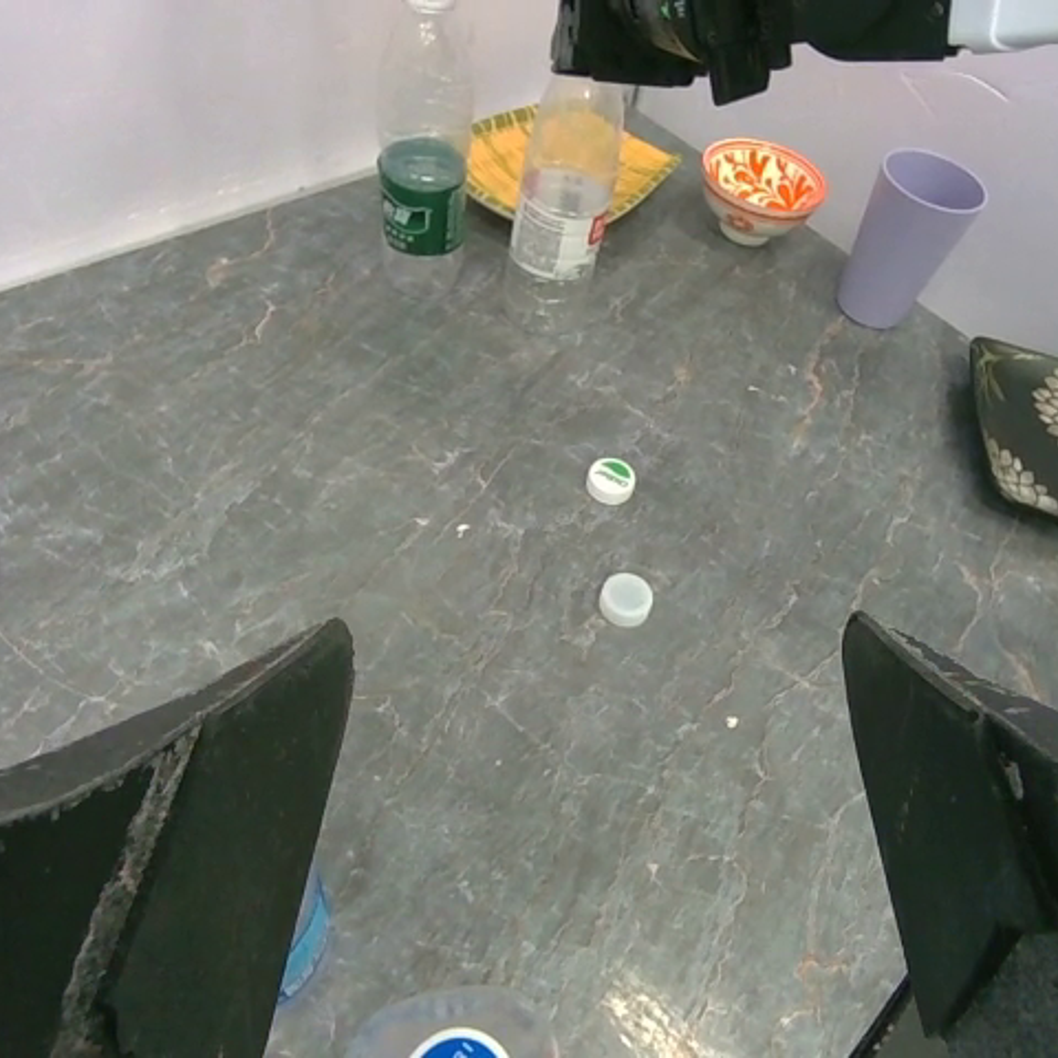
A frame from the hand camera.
Q: If things can only be pushed leftward in the camera's view, which of the white cap located at (629, 598) or the lilac cup should be pushed to widen the gap between them?
A: the white cap
Q: Suppose another picture is butted against this photo's right edge. Is the lilac cup nearer that shared border than the opposite edge?
A: yes
Q: Turn the image a quarter turn anticlockwise: which of the lilac cup or the white cap located at (629, 598) is then nearer the left-hand edge?
A: the lilac cup
